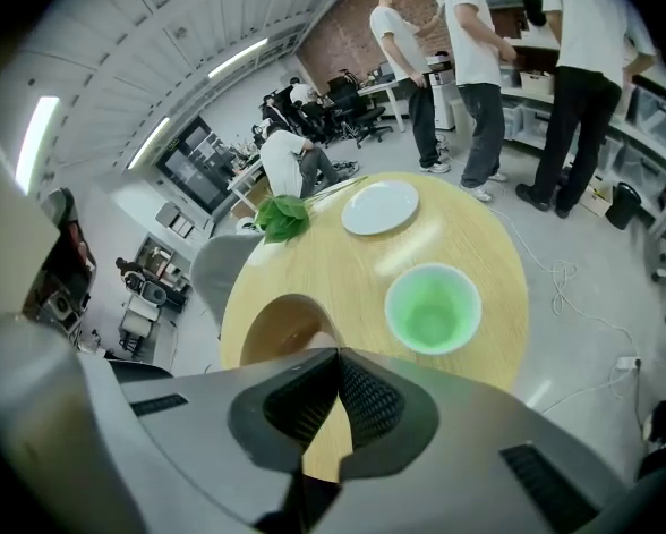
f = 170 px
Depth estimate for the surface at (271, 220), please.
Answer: Roughly 38.7cm from the viewpoint.
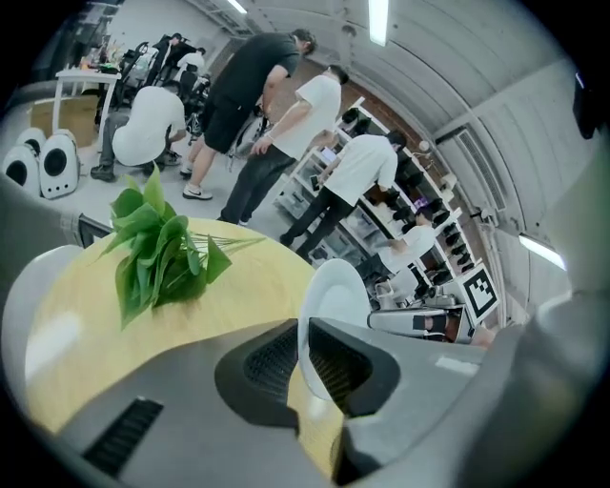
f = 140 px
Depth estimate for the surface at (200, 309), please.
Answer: Roughly 16.5cm from the viewpoint.
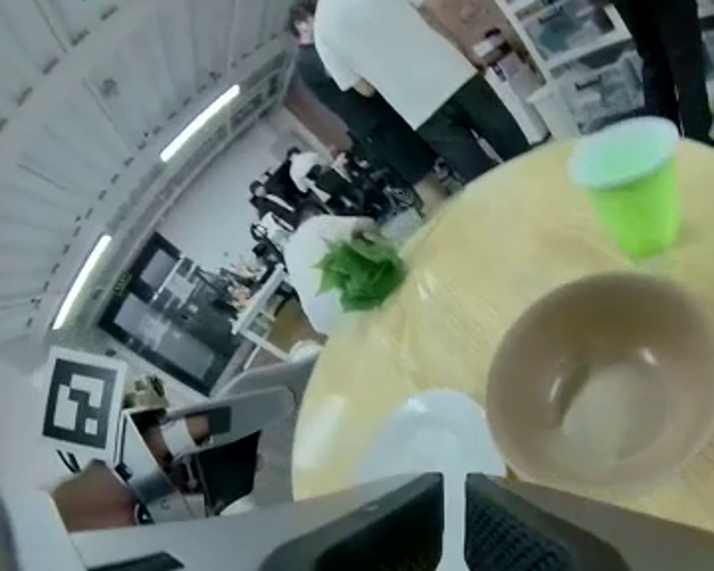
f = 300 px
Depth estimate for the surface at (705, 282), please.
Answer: Roughly 9.9cm from the viewpoint.
